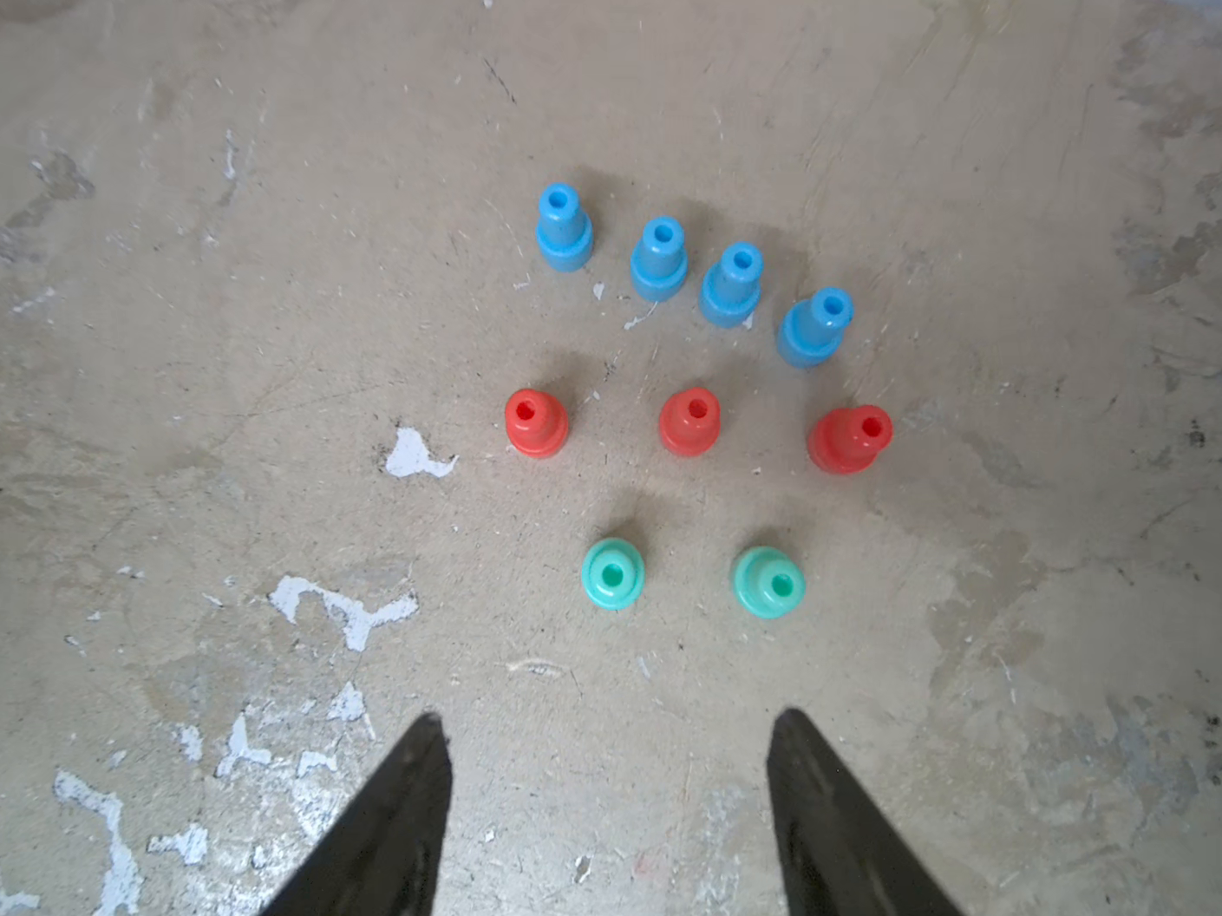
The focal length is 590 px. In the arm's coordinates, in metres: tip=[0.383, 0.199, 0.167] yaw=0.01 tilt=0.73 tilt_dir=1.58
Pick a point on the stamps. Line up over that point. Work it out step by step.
Stamps: at (689, 423)
Where the gripper would land: (608, 646)
Offset right in the picture ≈ 0.030 m
Offset up in the picture ≈ 0.080 m
Picture right, in the arm's axes = (cos(yaw), sin(yaw)) = (cos(0.01), sin(0.01)) = (1.000, 0.010)
Picture up, in the arm's axes = (-sin(yaw), cos(yaw)) = (-0.010, 1.000)
Move = offset right · picture right + offset up · picture up = 0.030 · (1.000, 0.010) + 0.080 · (-0.010, 1.000) = (0.029, 0.080) m
Target = tip + move = (0.383, 0.199) + (0.029, 0.080) = (0.412, 0.279) m
Distance to move = √(0.029² + 0.080²) = 0.085 m
Lined up before moving (within 0.02 m)? 0.085 ≥ 0.02, so no
